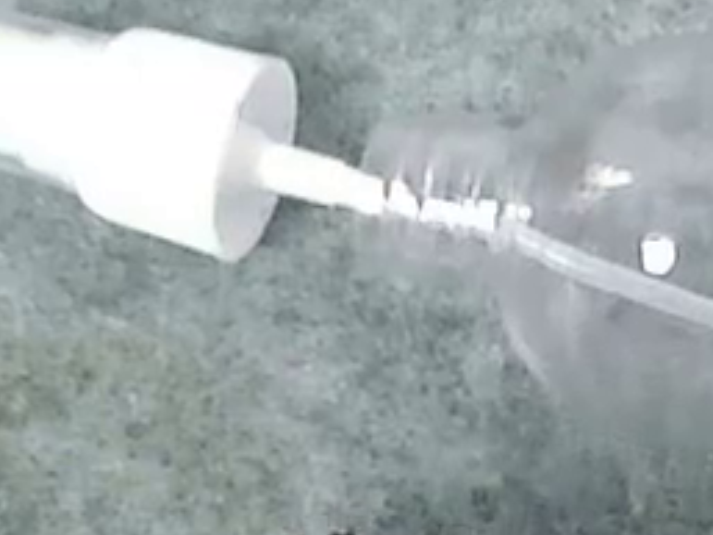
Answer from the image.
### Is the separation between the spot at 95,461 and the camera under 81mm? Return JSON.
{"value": false}

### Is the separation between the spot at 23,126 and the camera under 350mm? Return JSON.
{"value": true}

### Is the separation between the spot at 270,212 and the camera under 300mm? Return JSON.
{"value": true}

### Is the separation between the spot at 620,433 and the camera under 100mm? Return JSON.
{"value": false}

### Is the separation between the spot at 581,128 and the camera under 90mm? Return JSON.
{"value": false}

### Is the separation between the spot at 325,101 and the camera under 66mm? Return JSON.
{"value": false}

